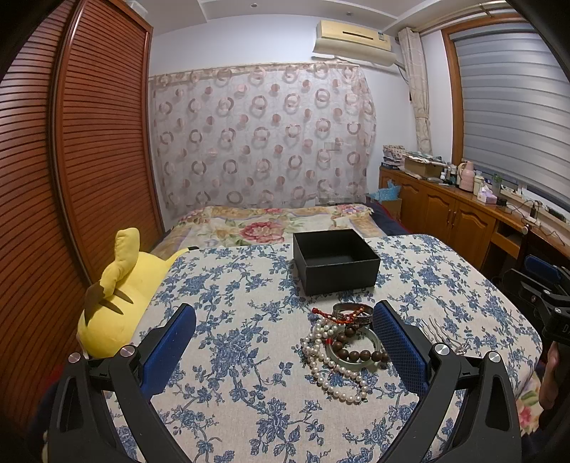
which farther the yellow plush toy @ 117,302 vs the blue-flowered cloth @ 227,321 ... the yellow plush toy
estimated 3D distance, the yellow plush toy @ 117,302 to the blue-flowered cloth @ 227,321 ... 15 inches
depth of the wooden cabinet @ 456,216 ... 48 inches
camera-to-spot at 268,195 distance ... 88 inches
